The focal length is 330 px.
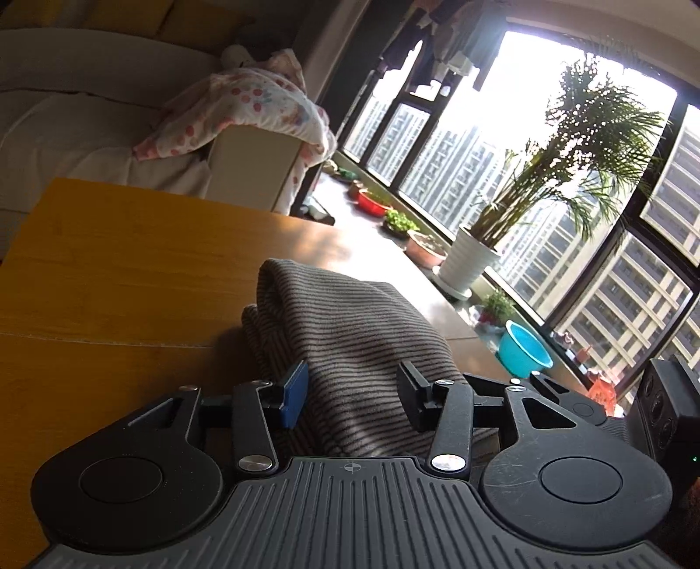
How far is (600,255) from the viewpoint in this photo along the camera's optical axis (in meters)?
1.599

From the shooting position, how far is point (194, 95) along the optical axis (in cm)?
66.2

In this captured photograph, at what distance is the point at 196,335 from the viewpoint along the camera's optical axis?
22.9cm

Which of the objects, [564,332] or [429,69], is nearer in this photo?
[564,332]

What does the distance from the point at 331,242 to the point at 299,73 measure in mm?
659

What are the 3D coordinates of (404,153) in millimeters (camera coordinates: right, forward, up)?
(551, 3106, 1388)

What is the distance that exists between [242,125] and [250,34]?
28.96 inches

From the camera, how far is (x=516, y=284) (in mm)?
2104

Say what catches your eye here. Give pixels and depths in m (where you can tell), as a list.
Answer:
- blue basin (523, 350)
- potted palm (476, 258): 1.918 m

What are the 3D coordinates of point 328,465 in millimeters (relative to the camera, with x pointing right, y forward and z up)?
(-5, 62, -37)

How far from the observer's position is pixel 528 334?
1775 mm

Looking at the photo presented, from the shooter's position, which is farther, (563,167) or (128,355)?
(563,167)

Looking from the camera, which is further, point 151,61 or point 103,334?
point 151,61

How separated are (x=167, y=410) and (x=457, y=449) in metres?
0.080

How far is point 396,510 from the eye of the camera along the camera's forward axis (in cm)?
4.8

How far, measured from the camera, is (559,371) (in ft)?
5.464

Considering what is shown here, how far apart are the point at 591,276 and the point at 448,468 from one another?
2181 millimetres

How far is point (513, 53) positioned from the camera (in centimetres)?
194.5
